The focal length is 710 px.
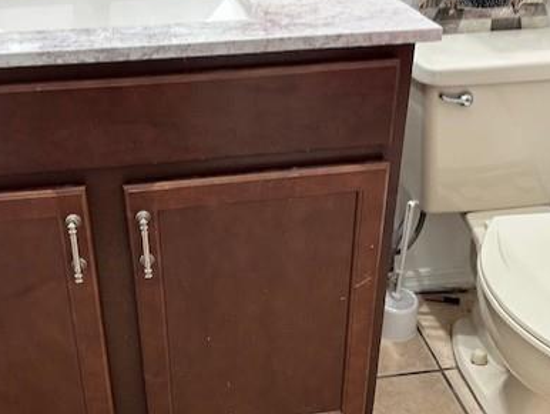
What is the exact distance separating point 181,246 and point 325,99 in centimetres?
32

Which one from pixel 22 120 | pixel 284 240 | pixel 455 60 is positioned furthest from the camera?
pixel 455 60

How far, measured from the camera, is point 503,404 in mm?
1560

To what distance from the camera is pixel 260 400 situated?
1.30 meters

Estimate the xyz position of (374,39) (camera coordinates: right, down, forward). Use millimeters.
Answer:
(139, -236, 1005)

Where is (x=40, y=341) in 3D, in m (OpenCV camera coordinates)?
(-0.38, 0.22, 1.14)

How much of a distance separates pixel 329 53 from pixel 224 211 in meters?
0.28

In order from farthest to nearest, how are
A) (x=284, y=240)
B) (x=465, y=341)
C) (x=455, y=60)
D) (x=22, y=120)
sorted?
(x=465, y=341)
(x=455, y=60)
(x=284, y=240)
(x=22, y=120)

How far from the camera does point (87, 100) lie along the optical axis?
0.96 metres

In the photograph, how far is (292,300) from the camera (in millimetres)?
1199

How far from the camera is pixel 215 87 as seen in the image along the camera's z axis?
38.9 inches

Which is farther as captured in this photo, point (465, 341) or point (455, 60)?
point (465, 341)

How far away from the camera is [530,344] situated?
4.06 ft

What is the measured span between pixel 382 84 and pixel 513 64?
1.42 feet

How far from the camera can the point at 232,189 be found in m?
1.06

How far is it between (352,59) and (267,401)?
65 cm

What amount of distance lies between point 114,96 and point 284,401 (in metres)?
0.66

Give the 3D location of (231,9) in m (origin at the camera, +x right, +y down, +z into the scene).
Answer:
(-0.08, -0.35, 1.26)

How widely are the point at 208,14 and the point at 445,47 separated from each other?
472 mm

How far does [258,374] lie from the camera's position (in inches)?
49.9

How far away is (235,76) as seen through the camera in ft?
3.23
